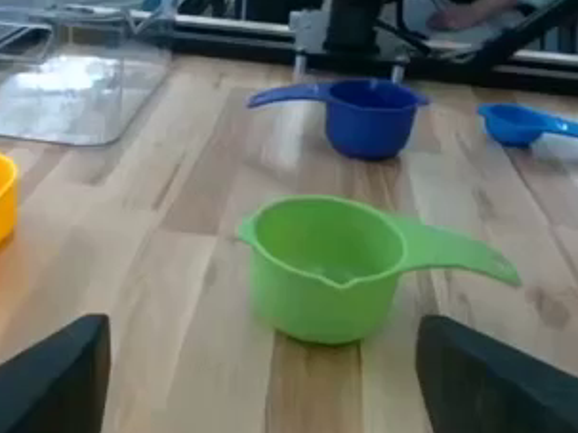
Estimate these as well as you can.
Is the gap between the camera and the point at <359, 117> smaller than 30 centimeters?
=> Nope
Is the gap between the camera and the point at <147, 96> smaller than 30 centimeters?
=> Nope
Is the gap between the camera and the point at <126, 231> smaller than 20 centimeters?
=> Nope
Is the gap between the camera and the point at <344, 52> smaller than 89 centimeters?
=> Yep
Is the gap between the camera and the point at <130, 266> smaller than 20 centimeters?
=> Nope
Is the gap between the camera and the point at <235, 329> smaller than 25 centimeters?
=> Nope
